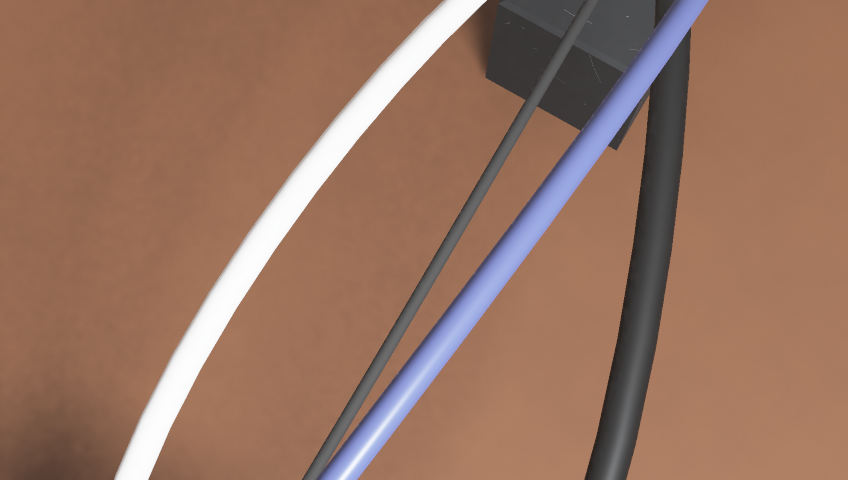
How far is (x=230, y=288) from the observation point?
15.86 inches

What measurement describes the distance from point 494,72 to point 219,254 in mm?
140

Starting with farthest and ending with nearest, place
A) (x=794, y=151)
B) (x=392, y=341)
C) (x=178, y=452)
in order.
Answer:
1. (x=794, y=151)
2. (x=178, y=452)
3. (x=392, y=341)

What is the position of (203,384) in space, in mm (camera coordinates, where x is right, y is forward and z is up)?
(-90, 593, -59)

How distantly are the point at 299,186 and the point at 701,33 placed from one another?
290 mm

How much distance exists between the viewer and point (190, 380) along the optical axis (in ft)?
1.325

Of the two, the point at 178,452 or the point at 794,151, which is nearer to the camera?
the point at 178,452

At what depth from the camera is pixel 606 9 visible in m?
0.551

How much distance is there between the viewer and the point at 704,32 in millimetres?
638

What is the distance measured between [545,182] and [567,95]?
0.310 m

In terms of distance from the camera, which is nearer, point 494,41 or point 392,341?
point 392,341

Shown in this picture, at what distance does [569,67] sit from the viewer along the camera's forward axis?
57.0 cm

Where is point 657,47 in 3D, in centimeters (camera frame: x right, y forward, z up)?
(5.0, 31.0, 4.1)

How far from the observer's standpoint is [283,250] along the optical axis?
1.995 ft

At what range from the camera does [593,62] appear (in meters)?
0.554

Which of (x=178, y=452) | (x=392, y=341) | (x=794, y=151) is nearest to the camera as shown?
(x=392, y=341)

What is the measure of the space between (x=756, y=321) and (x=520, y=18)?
0.541 feet

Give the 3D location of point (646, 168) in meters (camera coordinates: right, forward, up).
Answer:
(0.063, 0.406, 0.020)

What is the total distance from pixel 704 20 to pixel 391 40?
139 millimetres

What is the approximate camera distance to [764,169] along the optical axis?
622 mm

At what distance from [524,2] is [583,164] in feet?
0.882

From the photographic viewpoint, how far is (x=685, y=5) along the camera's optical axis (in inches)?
12.56

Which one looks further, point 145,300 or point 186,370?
point 145,300
